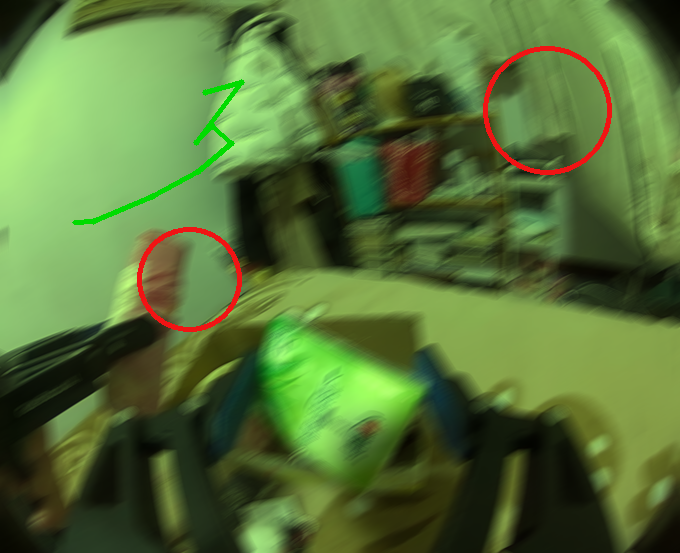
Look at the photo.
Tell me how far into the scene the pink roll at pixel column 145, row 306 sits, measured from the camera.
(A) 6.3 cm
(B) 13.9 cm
B
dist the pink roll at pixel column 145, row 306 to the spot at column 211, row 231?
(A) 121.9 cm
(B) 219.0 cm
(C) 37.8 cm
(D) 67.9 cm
A
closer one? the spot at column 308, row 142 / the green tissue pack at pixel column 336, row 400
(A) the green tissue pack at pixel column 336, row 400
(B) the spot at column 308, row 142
A
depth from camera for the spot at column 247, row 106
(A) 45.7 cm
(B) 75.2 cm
B
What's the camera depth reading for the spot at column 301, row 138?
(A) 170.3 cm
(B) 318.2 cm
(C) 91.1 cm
C
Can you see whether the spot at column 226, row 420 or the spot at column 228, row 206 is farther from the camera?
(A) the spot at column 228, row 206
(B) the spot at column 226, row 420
A
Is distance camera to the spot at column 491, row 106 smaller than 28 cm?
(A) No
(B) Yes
A
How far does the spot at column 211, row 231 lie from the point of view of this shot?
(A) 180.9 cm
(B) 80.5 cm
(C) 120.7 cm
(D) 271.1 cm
C
